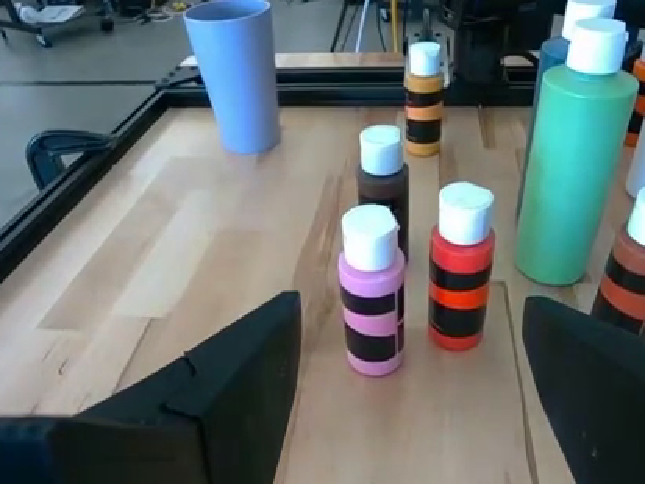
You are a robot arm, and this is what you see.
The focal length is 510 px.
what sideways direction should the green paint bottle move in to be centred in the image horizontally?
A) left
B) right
A) left
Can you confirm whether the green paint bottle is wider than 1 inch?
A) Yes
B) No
A) Yes
